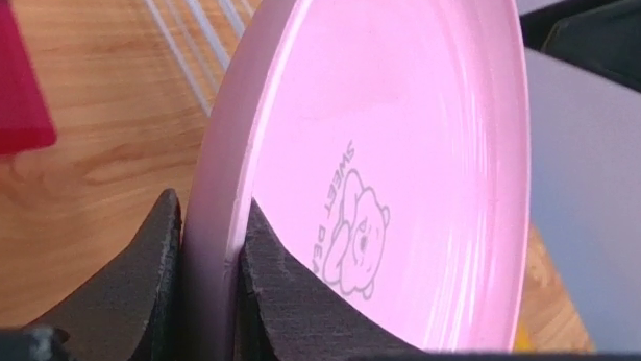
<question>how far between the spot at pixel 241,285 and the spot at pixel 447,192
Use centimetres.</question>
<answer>Looks like 16.4 centimeters.</answer>
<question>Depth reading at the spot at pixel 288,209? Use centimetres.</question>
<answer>I'd say 17.5 centimeters.</answer>
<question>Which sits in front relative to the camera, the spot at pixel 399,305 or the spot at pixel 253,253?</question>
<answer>The spot at pixel 253,253, by the look of it.</answer>
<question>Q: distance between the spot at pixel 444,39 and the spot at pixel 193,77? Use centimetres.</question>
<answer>Straight line: 27.6 centimeters.</answer>
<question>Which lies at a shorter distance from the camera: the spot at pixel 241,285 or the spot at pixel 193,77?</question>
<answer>The spot at pixel 241,285 sits closer.</answer>
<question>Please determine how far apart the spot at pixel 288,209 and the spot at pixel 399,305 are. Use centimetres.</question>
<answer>Roughly 7.4 centimeters.</answer>
